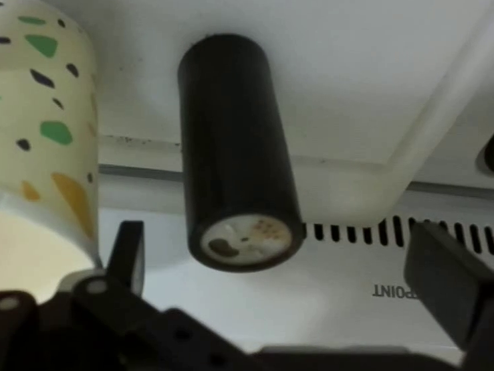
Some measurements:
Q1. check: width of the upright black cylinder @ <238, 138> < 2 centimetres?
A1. no

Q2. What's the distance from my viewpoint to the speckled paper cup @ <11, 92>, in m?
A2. ~0.145 metres

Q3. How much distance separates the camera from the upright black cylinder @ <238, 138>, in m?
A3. ~0.167 metres

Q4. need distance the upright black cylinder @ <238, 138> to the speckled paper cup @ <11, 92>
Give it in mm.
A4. ~74 millimetres

